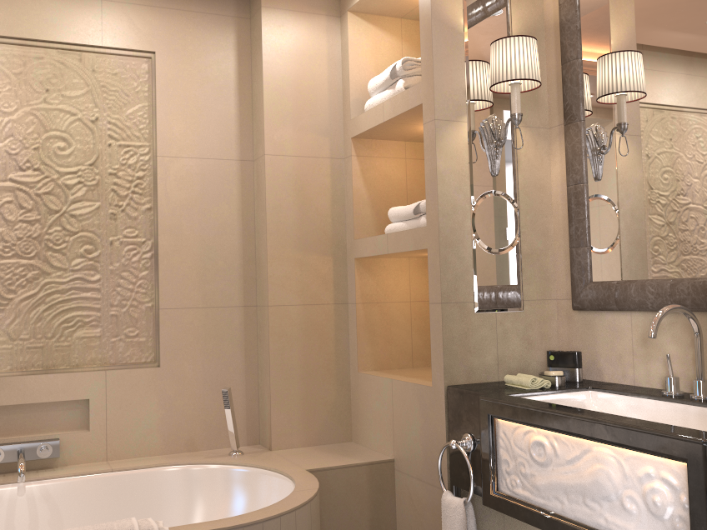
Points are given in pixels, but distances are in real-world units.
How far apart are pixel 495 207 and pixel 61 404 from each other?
1847mm

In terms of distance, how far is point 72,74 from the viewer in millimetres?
2962

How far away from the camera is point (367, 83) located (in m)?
3.25

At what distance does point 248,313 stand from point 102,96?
1096 mm

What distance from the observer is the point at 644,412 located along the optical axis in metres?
2.23

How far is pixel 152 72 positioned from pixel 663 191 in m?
2.05

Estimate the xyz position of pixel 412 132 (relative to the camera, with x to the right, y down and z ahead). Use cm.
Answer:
(25, -56, 313)

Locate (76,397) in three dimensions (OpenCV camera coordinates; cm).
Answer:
(-109, 52, 288)

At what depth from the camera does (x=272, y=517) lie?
2.15m

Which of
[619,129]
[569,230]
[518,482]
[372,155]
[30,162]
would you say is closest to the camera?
[518,482]

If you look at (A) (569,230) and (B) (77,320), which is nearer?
(A) (569,230)

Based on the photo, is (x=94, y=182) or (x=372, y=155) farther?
(x=372, y=155)

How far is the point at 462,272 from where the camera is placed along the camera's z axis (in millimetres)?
2601

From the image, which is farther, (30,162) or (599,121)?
(30,162)

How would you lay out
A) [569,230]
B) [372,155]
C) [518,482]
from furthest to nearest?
[372,155], [569,230], [518,482]

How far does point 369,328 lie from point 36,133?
158 centimetres

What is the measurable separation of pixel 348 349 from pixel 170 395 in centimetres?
78

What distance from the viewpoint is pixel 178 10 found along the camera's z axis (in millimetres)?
3133

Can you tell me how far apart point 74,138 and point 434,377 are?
1.72 metres

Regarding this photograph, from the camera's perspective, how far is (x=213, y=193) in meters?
3.16

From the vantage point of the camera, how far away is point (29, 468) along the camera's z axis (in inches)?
110

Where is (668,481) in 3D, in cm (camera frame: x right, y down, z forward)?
(70, 48, 168)

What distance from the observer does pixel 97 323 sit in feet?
9.70
